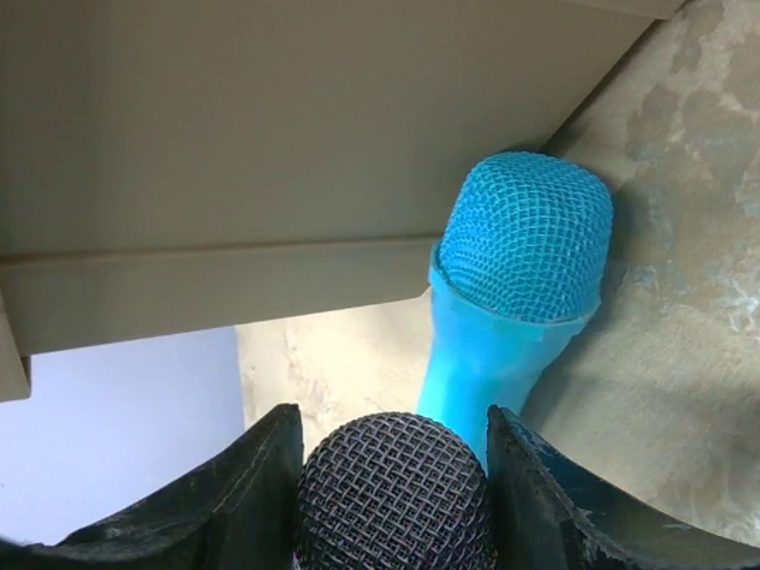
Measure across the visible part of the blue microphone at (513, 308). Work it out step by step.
True size ≈ 4.3 cm
Edges: (430, 271), (573, 335)
Apparent size = √((573 - 430)² + (335 - 271)²) = 157 px
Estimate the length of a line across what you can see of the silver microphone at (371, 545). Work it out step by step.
True size ≈ 3.9 cm
Edges: (295, 545), (493, 545)
Apparent size = 493 - 295 = 198 px
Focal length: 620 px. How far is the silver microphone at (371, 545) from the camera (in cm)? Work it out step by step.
Distance from the camera = focal length · true size / apparent size = 620 · 3.9 / 198 = 12.2 cm
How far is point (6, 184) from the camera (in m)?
0.12
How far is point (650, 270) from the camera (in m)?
0.17
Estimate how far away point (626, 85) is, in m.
0.17
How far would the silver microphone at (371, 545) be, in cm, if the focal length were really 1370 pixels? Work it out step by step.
Distance from the camera = focal length · true size / apparent size = 1370 · 3.9 / 198 = 27.0 cm
